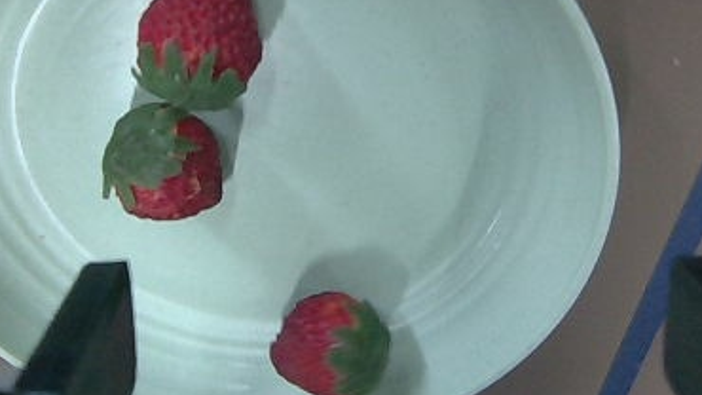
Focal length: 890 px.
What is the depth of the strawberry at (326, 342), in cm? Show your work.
Physical size ~ 3.2 cm
Endpoints: (285, 321), (382, 370)
Size in pixels = sqrt((382 - 285)**2 + (370 - 321)**2) = 109 px
Distance from the camera = focal length * physical size / size in pixels = 890 * 3.2 / 109 = 26.1 cm
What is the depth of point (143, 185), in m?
0.223
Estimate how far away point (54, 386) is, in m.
0.109
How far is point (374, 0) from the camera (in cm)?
22.4
